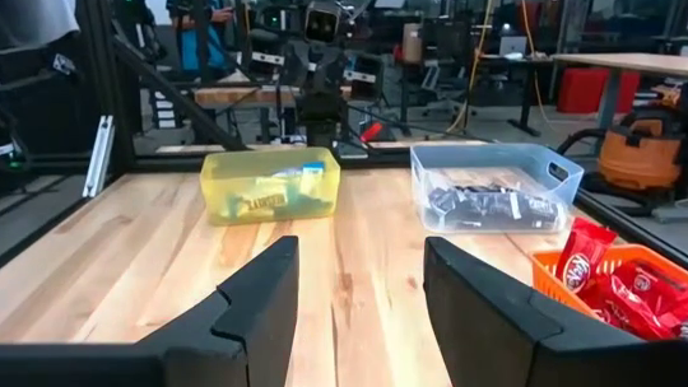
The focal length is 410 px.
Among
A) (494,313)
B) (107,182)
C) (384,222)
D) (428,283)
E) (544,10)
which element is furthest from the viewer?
(544,10)

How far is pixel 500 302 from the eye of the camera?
2.87 inches

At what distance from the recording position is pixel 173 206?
60.3 centimetres

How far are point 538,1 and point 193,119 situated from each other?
408.3cm

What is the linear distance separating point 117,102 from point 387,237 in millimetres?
525

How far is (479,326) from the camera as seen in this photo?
78 millimetres

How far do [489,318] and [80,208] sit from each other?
2.192 ft

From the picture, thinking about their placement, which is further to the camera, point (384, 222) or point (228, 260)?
point (384, 222)

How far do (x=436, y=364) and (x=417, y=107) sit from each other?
369.8 cm

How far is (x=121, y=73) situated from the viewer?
2.264 feet

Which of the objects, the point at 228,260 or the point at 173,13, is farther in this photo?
the point at 173,13

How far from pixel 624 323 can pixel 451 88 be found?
3753 mm

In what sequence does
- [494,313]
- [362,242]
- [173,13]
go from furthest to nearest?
[173,13]
[362,242]
[494,313]

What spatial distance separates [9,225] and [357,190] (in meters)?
2.840

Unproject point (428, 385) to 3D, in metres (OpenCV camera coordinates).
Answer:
(0.062, 0.140, 0.303)

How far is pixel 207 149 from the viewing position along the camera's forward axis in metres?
0.876

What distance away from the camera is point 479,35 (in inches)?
147.60

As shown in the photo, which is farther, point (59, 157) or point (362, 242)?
point (59, 157)

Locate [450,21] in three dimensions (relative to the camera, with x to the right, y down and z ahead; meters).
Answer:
(0.921, -1.498, 3.588)

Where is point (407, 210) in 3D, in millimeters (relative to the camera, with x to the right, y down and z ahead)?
(89, 24, 592)

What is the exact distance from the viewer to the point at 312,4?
1.861 ft

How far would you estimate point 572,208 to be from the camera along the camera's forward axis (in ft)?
1.958

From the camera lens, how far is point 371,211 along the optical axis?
0.588 meters
